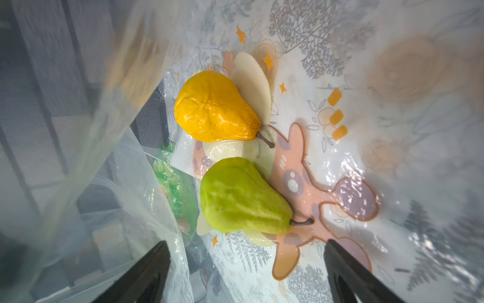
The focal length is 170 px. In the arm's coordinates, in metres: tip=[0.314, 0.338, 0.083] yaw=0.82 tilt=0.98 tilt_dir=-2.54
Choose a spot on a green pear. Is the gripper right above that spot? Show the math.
Green pear: pixel (241, 199)
Spot straight below the gripper: (319, 207)
Gap right in the image ≈ -0.045 m
Gap up in the image ≈ -0.002 m
Image right, in the arm's axes = (cos(yaw), sin(yaw)) = (cos(0.82), sin(0.82)) = (0.682, 0.731)
Image up, in the arm's axes = (-sin(yaw), cos(yaw)) = (-0.731, 0.682)
Move = gap right × image right + gap up × image up = -0.045 × (0.682, 0.731) + (-0.002) × (-0.731, 0.682) = (-0.029, -0.034) m
Goal = tip + move = (0.314, 0.338) + (-0.029, -0.034) = (0.285, 0.304) m
Length of the move = √((-0.029)² + (-0.034)²) = 0.045 m
Lined up (within 0.02 m)? 0.045 ≥ 0.02, so no
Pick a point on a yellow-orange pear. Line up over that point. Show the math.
Yellow-orange pear: pixel (214, 107)
Spot straight below the gripper: (319, 207)
Gap right in the image ≈ -0.078 m
Gap up in the image ≈ 0.069 m
Image right, in the arm's axes = (cos(yaw), sin(yaw)) = (cos(0.82), sin(0.82)) = (0.682, 0.731)
Image up, in the arm's axes = (-sin(yaw), cos(yaw)) = (-0.731, 0.682)
Move = gap right × image right + gap up × image up = -0.078 × (0.682, 0.731) + 0.069 × (-0.731, 0.682) = (-0.104, -0.010) m
Goal = tip + move = (0.314, 0.338) + (-0.104, -0.010) = (0.210, 0.328) m
Length of the move = √((-0.104)² + (-0.010)²) = 0.104 m
Lined up before moving (within 0.02 m)? 0.104 ≥ 0.02, so no
